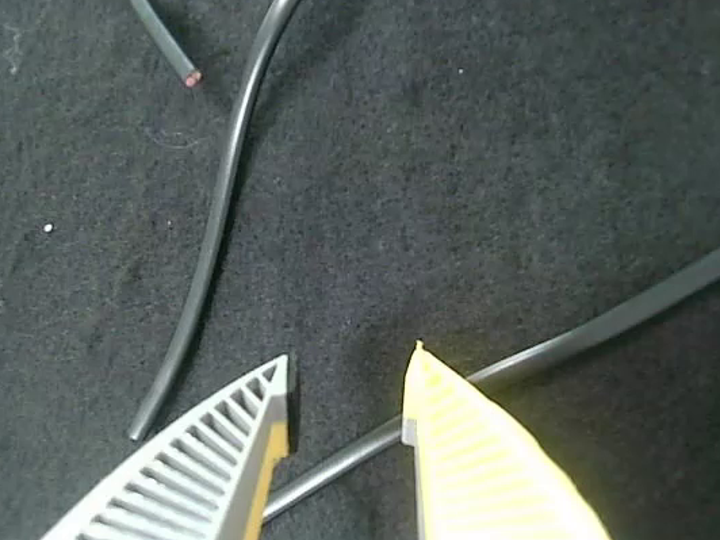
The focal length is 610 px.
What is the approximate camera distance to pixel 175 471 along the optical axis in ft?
0.320

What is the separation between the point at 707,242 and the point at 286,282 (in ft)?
0.279

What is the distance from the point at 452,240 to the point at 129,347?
3.31 inches

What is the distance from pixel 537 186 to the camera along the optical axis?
0.129 metres

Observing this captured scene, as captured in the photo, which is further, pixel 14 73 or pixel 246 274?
pixel 14 73

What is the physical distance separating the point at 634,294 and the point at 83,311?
129 millimetres

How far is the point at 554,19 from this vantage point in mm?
129

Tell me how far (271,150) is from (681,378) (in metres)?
0.097

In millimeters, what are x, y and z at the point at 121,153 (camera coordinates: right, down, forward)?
(-61, -30, 155)

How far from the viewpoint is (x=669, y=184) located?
12.2cm

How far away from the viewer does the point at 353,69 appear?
0.458 ft

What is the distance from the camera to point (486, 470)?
0.089 metres

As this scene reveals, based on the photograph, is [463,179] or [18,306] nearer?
[463,179]

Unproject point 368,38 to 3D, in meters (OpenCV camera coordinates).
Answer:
(0.002, -0.052, 0.139)

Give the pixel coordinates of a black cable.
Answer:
(543, 351)

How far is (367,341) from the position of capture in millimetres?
136

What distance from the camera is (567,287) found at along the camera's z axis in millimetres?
126

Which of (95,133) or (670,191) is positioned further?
(95,133)
